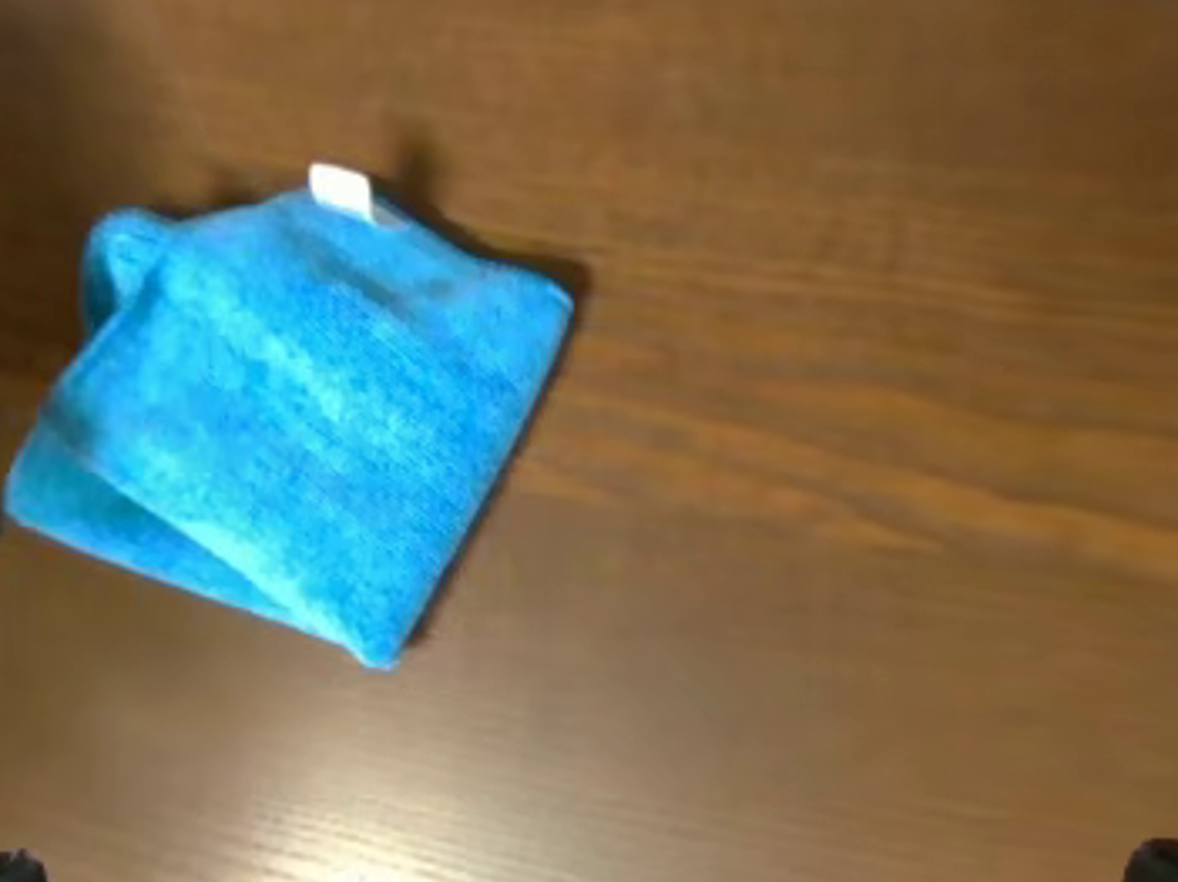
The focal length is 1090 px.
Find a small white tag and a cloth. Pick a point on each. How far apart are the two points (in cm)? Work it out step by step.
Small white tag: at (340, 186), depth ≈ 36.2 cm
Cloth: at (293, 394), depth ≈ 35.2 cm
Gap across the image ≈ 7.2 cm
Depth gap = 36.2 − 35.2 = 1.0 cm
Total distance = √(gap across the image² + depth gap²) = √(7.2² + 1.0²) = 7.3 cm
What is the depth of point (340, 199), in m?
0.36
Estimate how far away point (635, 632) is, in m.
0.37
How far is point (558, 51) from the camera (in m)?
0.38
